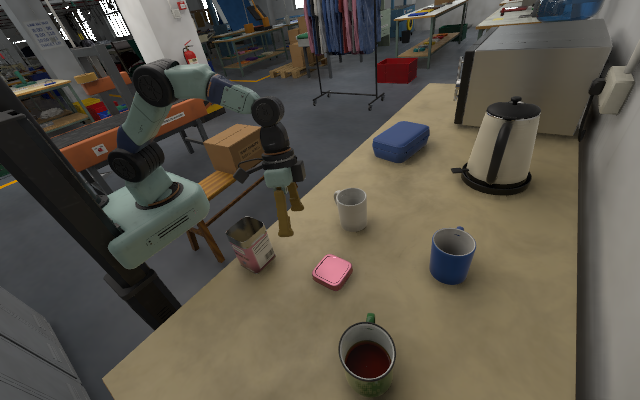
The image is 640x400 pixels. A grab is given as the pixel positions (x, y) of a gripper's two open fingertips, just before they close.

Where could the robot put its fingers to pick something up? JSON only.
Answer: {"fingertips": [[428, 245], [476, 257]]}

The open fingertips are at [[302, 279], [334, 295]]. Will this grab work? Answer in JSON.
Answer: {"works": false, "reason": "slips"}

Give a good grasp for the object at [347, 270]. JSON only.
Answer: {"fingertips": [[309, 277], [343, 289]]}

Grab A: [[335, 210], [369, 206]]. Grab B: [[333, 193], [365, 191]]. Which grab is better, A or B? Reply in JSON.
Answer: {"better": "A", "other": "misses"}

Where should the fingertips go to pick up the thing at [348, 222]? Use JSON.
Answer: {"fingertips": [[335, 207], [368, 204]]}

